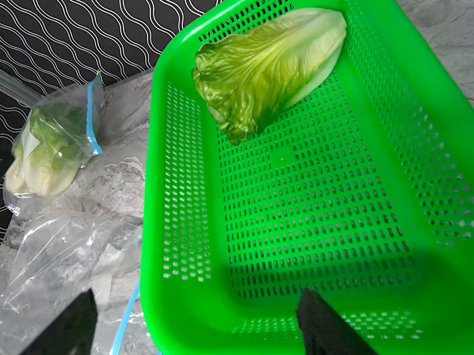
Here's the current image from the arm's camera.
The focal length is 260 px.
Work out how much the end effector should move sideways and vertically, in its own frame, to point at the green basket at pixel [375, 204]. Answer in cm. right 16.0 / down 5.3
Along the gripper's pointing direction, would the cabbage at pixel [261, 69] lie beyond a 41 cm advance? No
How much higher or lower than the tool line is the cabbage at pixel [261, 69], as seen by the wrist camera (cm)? up 4.6
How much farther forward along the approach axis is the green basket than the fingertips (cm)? 13.7
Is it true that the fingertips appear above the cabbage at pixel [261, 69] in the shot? No
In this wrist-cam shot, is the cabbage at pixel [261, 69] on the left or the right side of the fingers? right
